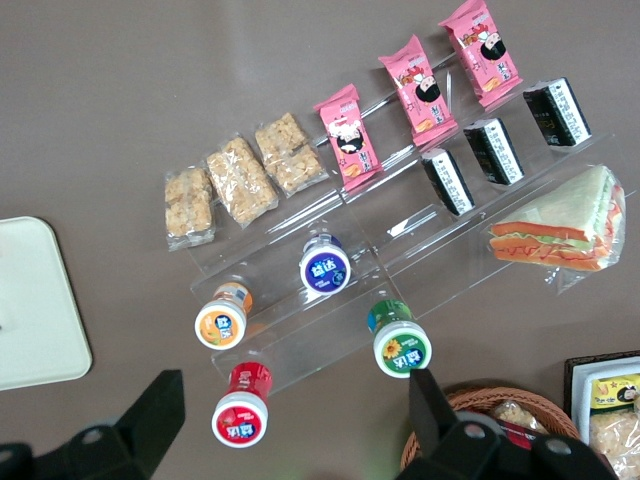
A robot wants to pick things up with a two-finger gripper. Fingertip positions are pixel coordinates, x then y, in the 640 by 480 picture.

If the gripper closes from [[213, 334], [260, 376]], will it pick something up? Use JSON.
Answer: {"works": false, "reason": "finger_hits_object"}

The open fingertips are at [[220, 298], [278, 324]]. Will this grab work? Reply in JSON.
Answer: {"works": false, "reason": "finger_hits_object"}

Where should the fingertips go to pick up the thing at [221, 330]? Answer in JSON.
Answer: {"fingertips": [[196, 301], [253, 330]]}

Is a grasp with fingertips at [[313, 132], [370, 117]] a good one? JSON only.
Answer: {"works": true}

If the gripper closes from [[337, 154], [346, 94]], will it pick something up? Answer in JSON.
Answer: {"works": false, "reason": "too_narrow"}

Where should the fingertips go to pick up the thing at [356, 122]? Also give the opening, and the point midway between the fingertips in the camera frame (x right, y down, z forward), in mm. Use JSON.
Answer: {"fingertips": [[325, 153], [371, 133]], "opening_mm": 68, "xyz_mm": [33, -132, 521]}

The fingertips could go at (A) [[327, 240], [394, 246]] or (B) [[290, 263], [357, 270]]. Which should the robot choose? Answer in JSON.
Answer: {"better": "B", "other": "finger_hits_object"}

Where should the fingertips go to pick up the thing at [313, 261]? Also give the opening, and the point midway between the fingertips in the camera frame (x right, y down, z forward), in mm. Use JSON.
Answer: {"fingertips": [[292, 267], [356, 260]], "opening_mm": 75, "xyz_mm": [1, 27, 449]}

